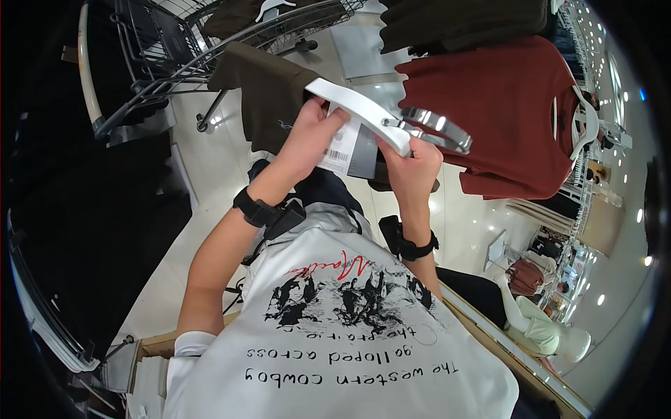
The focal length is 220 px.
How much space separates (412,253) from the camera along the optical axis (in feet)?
1.021

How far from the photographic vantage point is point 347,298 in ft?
0.810

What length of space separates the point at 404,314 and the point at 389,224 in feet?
0.546

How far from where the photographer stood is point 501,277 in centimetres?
106.0

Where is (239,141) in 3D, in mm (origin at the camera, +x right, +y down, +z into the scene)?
(-531, -388, 1072)

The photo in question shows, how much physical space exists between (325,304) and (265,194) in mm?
153

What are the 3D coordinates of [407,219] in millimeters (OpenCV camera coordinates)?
(100, 12, 283)

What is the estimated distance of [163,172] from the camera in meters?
0.953

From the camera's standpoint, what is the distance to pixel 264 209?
0.262 metres

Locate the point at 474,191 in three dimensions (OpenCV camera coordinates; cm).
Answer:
(44.3, -6.2, 57.6)

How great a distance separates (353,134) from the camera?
26.8 cm

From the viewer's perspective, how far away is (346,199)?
21.74 inches

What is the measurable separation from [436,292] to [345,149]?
287mm

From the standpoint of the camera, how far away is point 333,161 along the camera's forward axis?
0.944 feet

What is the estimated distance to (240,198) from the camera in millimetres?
257

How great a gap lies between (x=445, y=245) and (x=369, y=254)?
2.396 meters
